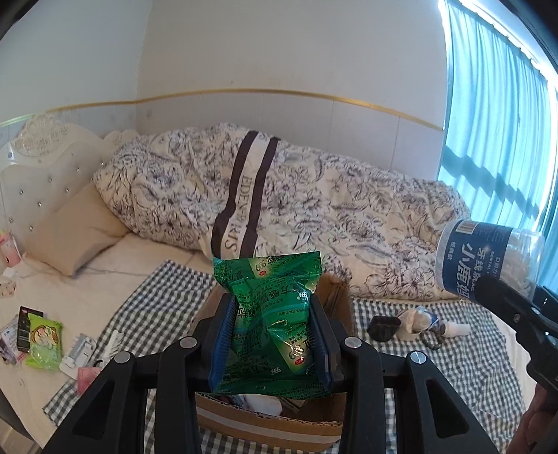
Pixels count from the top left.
Input: Is the gap between the camera and point (306, 214) smaller than 100 cm? (yes/no)
Output: yes
Input: Distance of point (142, 282) from the lens?
Output: about 49.7 cm
Input: Hey, which is nearer the camera, point (111, 251) or point (310, 99)?
Output: point (111, 251)
Input: Depth order question: does point (220, 315) come after point (215, 233) going away from the camera? (yes/no)
Output: no
Input: Distance of point (301, 220) from the lens?
Output: about 73.6 cm
Input: I'm wondering how far point (215, 233) is from point (306, 214).
Output: about 31.8 cm
Input: What is the Euclidean distance between point (220, 315) and point (310, 99)?
Output: about 129.5 cm
Input: What's the straight distance from point (301, 220) over to point (142, 282)?
Output: about 51.6 cm
